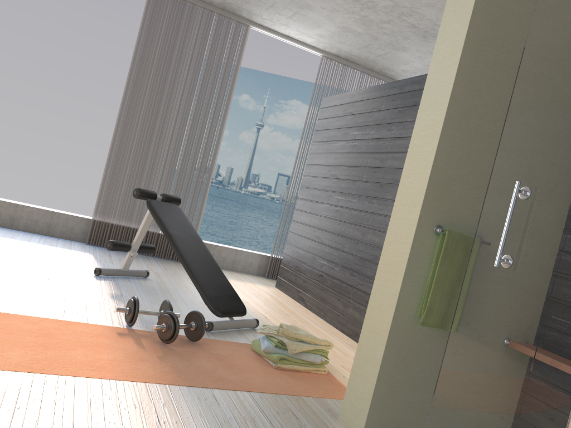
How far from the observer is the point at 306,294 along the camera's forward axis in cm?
474

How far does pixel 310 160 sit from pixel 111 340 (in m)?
3.28

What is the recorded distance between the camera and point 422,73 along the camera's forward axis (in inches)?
224

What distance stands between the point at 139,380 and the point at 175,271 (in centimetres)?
280

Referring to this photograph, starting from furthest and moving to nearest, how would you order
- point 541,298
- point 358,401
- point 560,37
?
1. point 358,401
2. point 560,37
3. point 541,298

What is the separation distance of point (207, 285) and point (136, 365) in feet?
3.63

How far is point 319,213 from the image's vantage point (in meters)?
4.88

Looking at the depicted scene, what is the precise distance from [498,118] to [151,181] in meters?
3.86

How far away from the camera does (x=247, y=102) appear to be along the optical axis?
35261 millimetres

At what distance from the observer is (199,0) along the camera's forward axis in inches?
205

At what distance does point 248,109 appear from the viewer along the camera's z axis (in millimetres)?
35249

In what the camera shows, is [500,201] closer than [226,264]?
Yes

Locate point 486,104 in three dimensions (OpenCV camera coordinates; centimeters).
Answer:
(89, -48, 219)

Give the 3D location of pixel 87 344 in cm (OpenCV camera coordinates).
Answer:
(-96, 63, 240)

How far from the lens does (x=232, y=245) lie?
116 ft

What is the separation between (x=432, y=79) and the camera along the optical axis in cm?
225

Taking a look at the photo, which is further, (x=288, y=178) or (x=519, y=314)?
(x=288, y=178)

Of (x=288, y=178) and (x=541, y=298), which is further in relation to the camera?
(x=288, y=178)

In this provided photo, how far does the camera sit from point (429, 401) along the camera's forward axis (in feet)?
7.40

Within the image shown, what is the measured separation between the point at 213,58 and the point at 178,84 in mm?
483

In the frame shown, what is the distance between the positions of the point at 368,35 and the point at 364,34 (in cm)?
5

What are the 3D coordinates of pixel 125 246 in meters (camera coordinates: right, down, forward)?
(-1.27, 0.26, 3.91)

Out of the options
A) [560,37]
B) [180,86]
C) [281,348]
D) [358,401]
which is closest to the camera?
[560,37]
